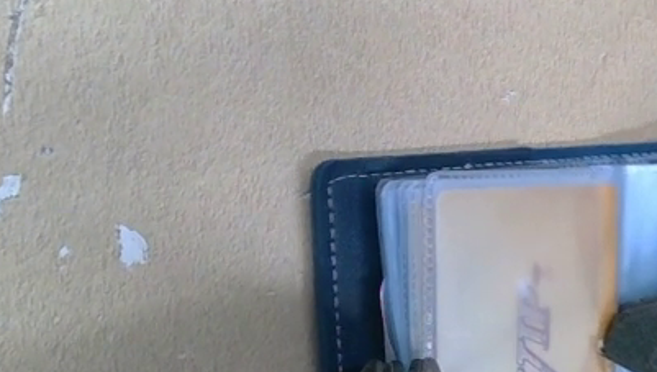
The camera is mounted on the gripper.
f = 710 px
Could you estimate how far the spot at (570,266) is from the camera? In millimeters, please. 162 millimeters
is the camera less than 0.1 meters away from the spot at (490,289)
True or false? false
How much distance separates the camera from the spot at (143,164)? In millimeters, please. 133 millimeters
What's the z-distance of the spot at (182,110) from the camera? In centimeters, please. 13.6 centimeters
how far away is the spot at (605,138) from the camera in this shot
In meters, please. 0.182 meters
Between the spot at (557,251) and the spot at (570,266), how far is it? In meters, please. 0.005 meters
